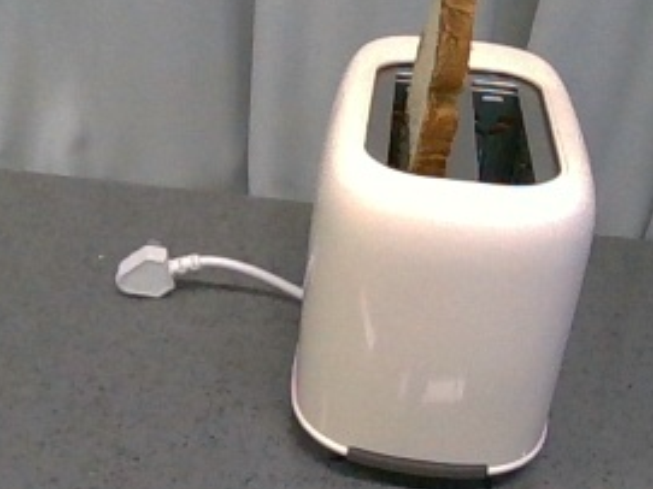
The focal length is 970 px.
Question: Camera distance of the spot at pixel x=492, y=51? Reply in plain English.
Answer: Approximately 57.3 centimetres.

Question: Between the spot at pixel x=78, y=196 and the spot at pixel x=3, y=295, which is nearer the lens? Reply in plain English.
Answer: The spot at pixel x=3, y=295 is closer to the camera.

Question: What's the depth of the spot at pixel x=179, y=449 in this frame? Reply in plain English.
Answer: About 50.3 centimetres.

